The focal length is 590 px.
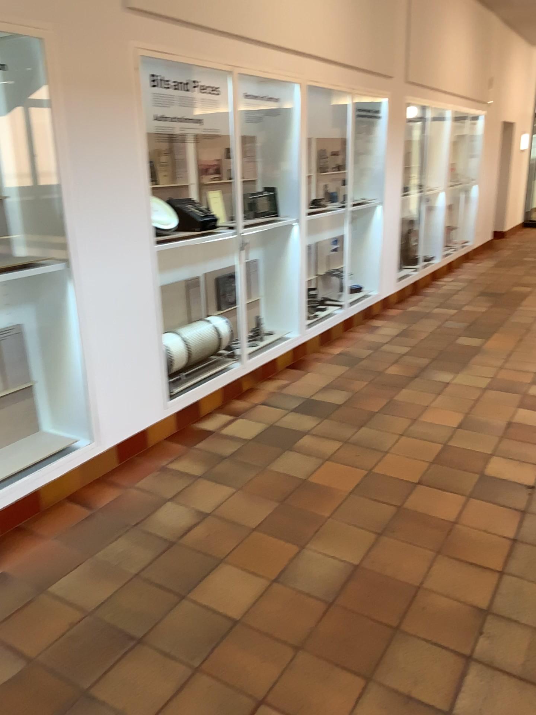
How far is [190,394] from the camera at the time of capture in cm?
386

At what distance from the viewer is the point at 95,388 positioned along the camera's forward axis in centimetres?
311

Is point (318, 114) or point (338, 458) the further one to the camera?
point (318, 114)

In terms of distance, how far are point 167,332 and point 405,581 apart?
2174 millimetres

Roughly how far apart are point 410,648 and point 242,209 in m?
3.29

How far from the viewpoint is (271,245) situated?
4.91 metres

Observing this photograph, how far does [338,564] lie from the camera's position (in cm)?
244

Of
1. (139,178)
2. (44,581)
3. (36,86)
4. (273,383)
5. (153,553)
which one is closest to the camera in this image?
(44,581)

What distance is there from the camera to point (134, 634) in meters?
2.11

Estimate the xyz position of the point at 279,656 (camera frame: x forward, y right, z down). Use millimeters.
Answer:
(1998, 42, 1032)

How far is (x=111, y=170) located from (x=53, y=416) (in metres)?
1.37

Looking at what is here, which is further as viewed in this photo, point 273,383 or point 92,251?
point 273,383

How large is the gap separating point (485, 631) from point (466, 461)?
4.13 ft

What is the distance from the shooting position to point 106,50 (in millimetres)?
2846

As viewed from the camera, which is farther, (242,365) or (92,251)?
(242,365)

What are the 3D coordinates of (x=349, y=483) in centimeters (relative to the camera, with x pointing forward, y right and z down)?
(304, 42, 68)

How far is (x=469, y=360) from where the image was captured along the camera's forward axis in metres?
4.78

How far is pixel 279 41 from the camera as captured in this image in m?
4.00

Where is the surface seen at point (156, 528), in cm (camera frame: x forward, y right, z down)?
(272, -51, 82)

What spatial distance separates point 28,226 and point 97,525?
1.51 meters

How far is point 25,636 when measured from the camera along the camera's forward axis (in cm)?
211

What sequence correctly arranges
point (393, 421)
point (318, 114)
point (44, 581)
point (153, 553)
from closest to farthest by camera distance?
point (44, 581) < point (153, 553) < point (393, 421) < point (318, 114)

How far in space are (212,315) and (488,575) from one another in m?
2.67
